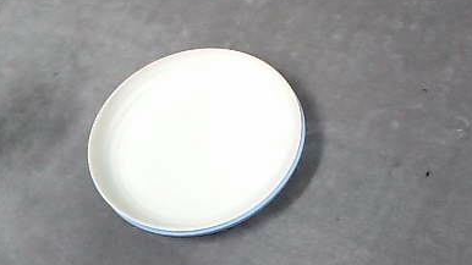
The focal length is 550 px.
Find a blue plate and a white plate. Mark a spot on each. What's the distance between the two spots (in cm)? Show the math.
Blue plate: pixel (280, 185), depth ≈ 44.9 cm
White plate: pixel (195, 137), depth ≈ 53.0 cm
Gap in the image plane ≈ 7.7 cm
Depth gap = 53.0 − 44.9 = 8.1 cm
Total distance = √(gap in the image plane² + depth gap²) = √(7.7² + 8.1²) = 11.2 cm
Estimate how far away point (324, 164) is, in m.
0.476
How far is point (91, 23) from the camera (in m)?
0.712
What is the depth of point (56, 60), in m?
0.692
